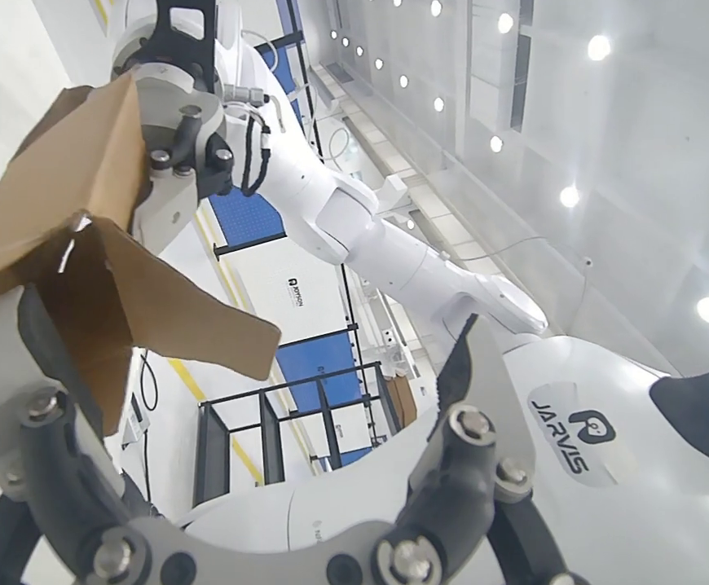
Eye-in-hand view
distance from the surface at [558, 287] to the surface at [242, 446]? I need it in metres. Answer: 3.971m
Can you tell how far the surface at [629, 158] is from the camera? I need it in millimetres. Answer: 3866mm
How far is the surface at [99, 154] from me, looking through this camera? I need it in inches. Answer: 4.3in
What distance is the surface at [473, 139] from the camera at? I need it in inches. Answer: 216.7in
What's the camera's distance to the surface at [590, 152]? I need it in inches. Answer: 164.4in
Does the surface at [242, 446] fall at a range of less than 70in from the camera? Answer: no
